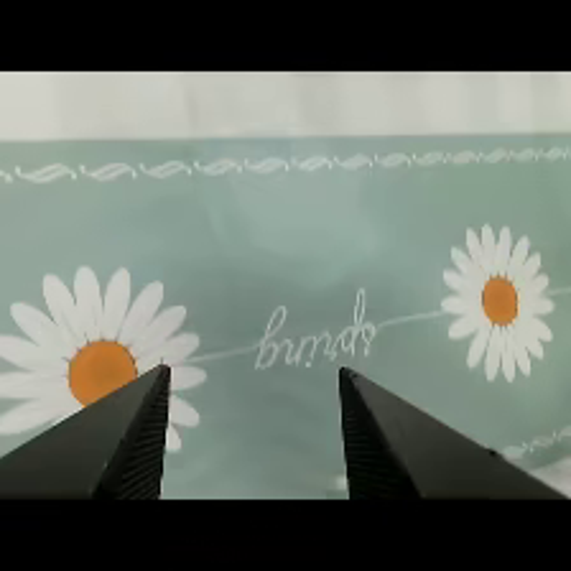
Question: Say the depth of point (67, 159). Tell me briefly.
Answer: I'd estimate 347mm.

Question: If I'm looking through this camera, how far away is point (406, 220)? Tell me briefly.
Answer: The depth is 454mm.

Question: Find the distance between point (16, 432) and the camera. Tell me briefly.
Answer: 321mm.

Question: What's the depth to point (567, 409)? Tell me briefly.
Answer: Roughly 513mm.

Question: From the camera, how far is point (24, 202)? Tell me briefly.
Answer: It's about 334mm away.

Question: What's the depth of point (80, 223) in this frame? Tell me briefly.
Answer: Somewhere near 347mm.

